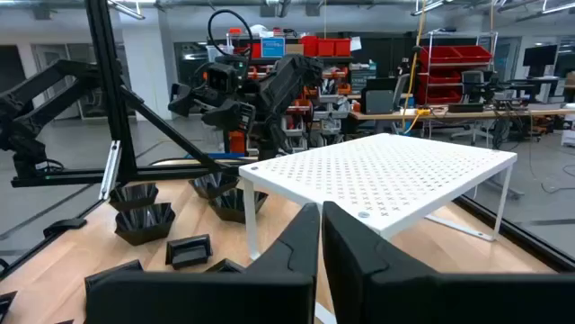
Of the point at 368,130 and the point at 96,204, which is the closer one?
the point at 96,204

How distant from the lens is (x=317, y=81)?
88.0 centimetres

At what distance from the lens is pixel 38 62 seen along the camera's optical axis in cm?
439.1

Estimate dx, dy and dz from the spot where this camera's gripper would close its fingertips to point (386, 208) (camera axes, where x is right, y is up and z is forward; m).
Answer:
(0.076, -0.022, 0.145)

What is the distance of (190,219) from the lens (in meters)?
0.540

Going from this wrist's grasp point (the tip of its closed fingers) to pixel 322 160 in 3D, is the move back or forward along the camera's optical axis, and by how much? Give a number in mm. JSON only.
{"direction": "forward", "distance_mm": 292}

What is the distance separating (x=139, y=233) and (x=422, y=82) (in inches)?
162.12

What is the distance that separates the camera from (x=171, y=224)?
48.1 centimetres

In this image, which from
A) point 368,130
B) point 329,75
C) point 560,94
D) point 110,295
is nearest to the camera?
point 110,295

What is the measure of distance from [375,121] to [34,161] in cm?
238.6

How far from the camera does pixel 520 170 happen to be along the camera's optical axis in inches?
126.63

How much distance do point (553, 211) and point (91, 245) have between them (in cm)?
308.4

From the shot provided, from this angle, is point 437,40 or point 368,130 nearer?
point 368,130

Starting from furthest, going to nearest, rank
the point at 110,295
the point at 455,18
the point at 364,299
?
the point at 455,18, the point at 364,299, the point at 110,295

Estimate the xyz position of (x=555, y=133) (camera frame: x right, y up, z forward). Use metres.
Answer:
(4.172, 0.451, 4.474)

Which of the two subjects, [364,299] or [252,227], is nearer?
[364,299]

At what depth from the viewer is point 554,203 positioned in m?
2.425

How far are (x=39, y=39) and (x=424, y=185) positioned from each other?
5962mm

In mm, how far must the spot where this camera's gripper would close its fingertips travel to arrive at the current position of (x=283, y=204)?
493

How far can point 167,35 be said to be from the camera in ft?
15.920

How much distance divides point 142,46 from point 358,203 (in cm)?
555.7

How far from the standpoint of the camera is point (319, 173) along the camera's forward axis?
350 mm

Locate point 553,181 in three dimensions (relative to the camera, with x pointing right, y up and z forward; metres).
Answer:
(2.670, -0.189, 2.882)

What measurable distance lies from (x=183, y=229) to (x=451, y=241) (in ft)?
1.447

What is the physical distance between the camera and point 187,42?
4.834 m

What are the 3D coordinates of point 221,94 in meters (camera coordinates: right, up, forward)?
(-0.138, 0.138, 0.589)

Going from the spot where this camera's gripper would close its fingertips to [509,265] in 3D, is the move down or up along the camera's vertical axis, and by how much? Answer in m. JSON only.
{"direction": "down", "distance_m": 0.119}
